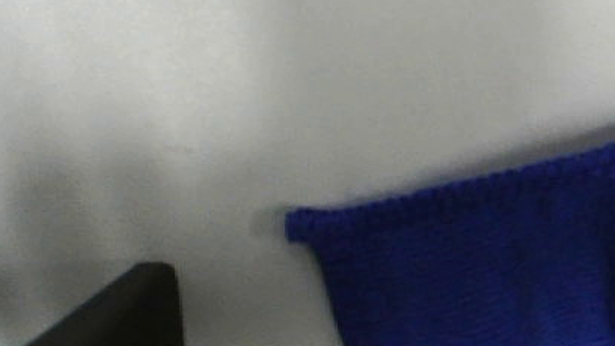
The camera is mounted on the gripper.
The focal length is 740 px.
Relative move from jaws to the towel at x=526, y=334? I need it in inches. Return JSON. Positive means left and down and forward.
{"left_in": -0.8, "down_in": 0.1, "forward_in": -0.1}

